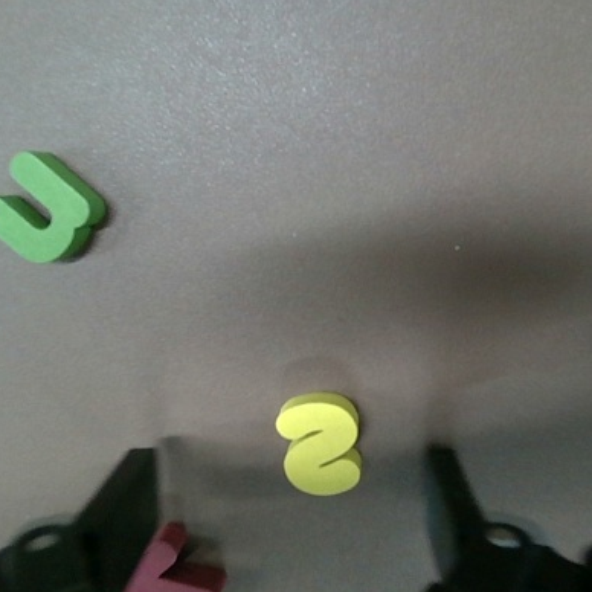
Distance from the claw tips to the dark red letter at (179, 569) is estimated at four centimetres.
